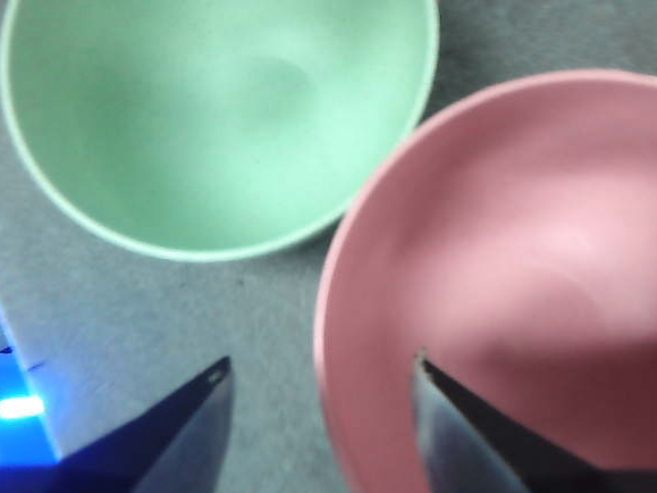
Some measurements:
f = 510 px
| the green bowl located at (196, 130) lateral side vs the fingertips | left |
| gripper-frame up/down to the green bowl located at (196, 130) (centimetres) | up 4.7 |
| the green bowl located at (196, 130) forward distance from tips along the gripper's axis (centimetres) | 13.2 |
